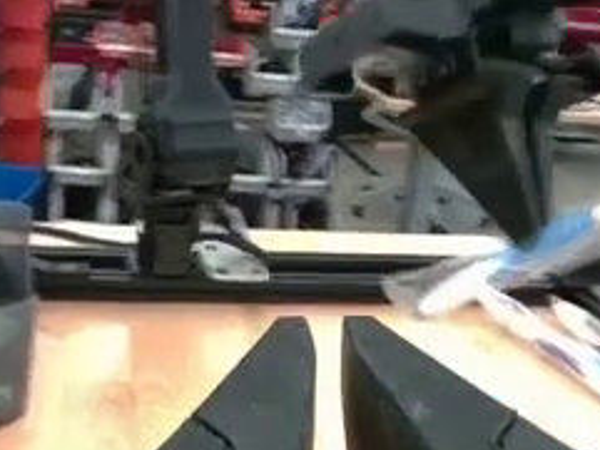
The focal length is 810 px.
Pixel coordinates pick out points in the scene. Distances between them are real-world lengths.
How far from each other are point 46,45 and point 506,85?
2129 mm

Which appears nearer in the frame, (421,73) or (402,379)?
(402,379)

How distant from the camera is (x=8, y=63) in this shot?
2.381m

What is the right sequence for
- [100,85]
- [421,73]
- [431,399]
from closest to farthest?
[431,399] → [421,73] → [100,85]

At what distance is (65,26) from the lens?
2257 mm

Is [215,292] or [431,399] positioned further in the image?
[215,292]

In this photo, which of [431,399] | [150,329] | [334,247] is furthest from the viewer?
[334,247]

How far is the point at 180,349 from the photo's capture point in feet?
1.890

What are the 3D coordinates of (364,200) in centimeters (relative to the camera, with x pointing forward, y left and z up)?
(352.5, -27.1, 10.9)

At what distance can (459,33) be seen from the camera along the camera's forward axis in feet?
1.090

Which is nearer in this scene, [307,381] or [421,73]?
[307,381]

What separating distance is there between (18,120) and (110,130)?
0.413m

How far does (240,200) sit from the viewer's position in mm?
2262

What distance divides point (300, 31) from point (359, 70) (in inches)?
73.57

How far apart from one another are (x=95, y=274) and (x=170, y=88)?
6.51 inches

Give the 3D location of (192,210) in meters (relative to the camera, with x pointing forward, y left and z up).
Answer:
(0.648, 0.088, 0.012)

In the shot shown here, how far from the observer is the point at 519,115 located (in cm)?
34.6

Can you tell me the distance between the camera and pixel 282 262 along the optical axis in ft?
2.343

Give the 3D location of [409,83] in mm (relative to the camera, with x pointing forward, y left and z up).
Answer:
(351, -46, 61)

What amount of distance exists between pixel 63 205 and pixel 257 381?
2313 mm

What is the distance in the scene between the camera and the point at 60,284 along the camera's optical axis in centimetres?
62.7

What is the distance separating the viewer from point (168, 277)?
0.660 meters
